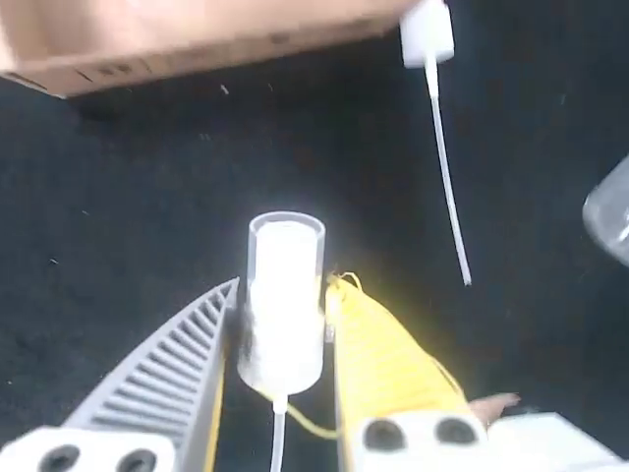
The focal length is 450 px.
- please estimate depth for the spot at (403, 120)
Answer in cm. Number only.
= 23.5
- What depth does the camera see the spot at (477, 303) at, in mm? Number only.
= 255
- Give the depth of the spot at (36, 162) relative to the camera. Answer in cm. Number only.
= 20.1
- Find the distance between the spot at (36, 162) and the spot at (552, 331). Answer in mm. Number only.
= 290
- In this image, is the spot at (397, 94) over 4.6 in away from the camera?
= Yes.
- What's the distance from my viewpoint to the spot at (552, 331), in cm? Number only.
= 26.6
